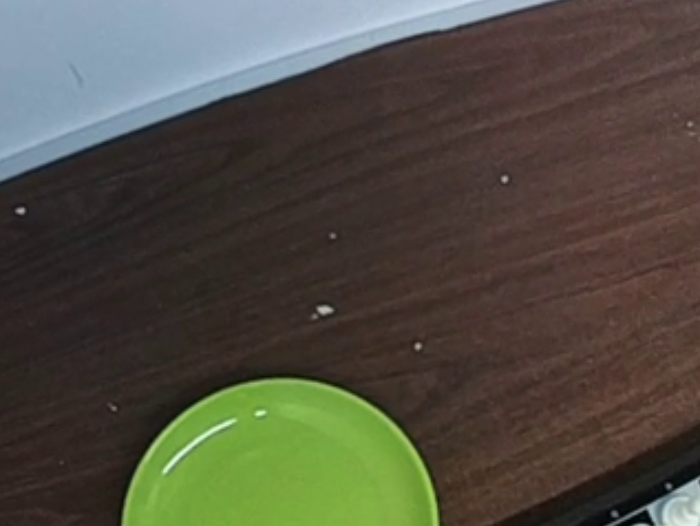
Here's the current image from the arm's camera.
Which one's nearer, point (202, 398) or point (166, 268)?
point (202, 398)
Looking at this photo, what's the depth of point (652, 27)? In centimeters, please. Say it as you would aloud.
fifty-one centimetres
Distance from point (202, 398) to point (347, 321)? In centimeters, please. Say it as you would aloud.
nine centimetres
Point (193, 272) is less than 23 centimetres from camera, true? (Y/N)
N
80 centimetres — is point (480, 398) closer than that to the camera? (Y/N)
Y
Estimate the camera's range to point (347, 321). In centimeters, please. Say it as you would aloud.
forty-one centimetres
